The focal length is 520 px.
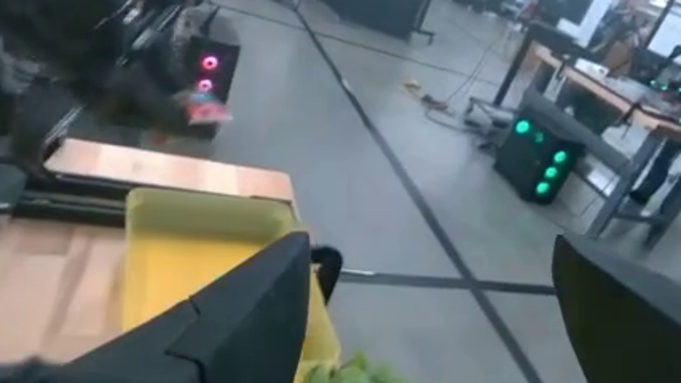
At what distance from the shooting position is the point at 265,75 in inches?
146.12

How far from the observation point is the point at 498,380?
1.844m

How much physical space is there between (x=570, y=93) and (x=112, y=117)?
3.611 m

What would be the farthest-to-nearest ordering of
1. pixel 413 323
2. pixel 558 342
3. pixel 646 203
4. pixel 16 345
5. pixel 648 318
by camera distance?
pixel 646 203 > pixel 558 342 > pixel 413 323 > pixel 16 345 > pixel 648 318

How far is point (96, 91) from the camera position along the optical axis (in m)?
0.348

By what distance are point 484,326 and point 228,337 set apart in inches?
85.83

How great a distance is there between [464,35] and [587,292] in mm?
5381

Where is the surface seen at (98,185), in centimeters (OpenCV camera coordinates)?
(-29.1, -0.7, 65.5)

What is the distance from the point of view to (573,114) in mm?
3272

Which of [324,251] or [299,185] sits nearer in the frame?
[324,251]

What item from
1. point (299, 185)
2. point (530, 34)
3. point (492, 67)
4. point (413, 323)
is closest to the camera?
point (413, 323)

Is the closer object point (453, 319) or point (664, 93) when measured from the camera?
point (453, 319)

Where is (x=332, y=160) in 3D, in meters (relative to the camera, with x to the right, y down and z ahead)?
(-0.038, -0.177, 2.931)

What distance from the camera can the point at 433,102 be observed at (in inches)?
174.51

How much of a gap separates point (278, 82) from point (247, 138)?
1.003 meters

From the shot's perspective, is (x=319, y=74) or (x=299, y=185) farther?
(x=319, y=74)

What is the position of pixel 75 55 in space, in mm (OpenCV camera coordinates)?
(-169, -88, 345)

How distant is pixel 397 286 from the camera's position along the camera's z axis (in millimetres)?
2145

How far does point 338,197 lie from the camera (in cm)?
260.1

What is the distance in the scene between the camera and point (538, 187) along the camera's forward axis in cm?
328.8

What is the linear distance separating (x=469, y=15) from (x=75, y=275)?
5.092m

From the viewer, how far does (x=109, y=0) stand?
336 mm

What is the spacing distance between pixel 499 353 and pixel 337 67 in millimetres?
2999
